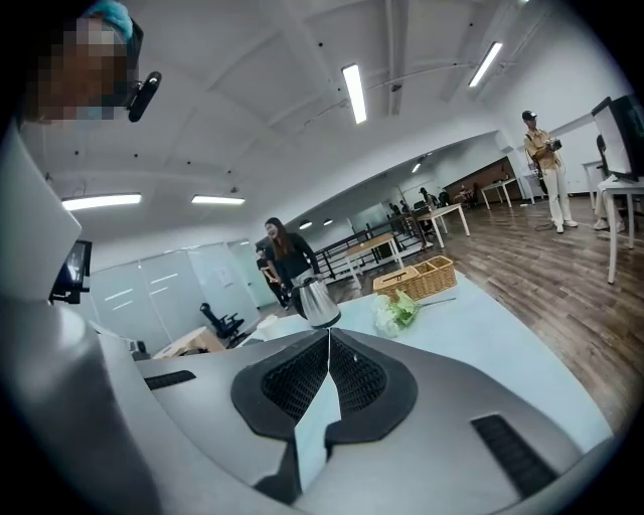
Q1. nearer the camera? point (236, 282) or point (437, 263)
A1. point (437, 263)

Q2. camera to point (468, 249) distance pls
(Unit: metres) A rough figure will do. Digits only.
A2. 2.0

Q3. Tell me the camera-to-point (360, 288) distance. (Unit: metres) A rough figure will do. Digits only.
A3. 2.9

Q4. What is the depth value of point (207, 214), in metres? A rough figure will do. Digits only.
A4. 3.3

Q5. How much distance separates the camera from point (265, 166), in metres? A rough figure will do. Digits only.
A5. 3.3

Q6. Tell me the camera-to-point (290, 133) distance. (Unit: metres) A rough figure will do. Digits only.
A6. 2.7

